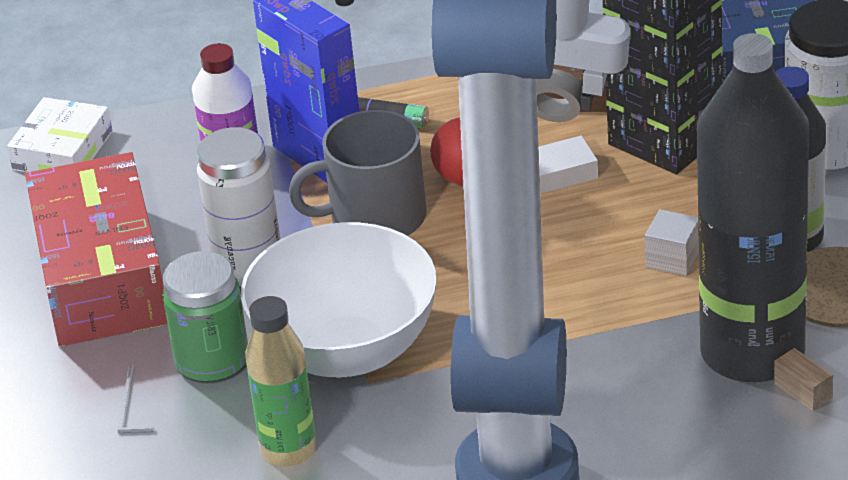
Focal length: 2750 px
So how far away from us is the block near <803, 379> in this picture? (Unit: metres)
2.23 metres

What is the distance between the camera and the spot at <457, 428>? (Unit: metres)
2.26 metres

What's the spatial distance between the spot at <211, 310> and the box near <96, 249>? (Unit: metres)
0.15 metres

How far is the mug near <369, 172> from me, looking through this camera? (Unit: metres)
2.40 metres

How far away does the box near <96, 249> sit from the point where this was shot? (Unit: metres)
2.37 metres

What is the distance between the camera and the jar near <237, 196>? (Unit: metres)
2.35 metres

